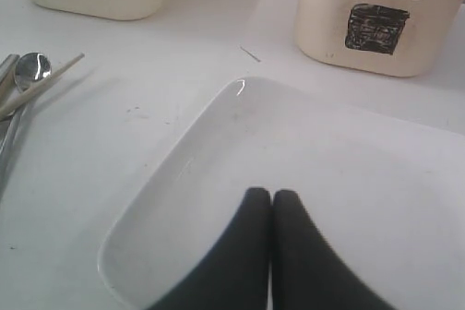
When the white plate at pixel x=365, y=173 is dragged toward the photo's centre, which side of it leads, right or left?
A: right
B: left

B

If I poke the white plate at pixel x=365, y=173 on its right side, will it slide toward the centre of the photo?
A: yes
B: no

A

